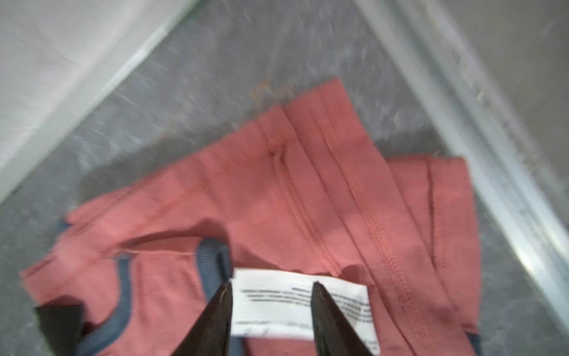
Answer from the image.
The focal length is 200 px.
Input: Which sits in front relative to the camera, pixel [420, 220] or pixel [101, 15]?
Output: Pixel [420, 220].
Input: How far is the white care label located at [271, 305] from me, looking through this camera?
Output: Approximately 13.2 centimetres.
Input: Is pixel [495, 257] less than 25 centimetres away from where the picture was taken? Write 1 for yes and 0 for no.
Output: 1
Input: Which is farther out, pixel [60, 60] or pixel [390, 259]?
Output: Pixel [60, 60].
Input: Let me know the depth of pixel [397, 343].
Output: Approximately 12.1 centimetres.
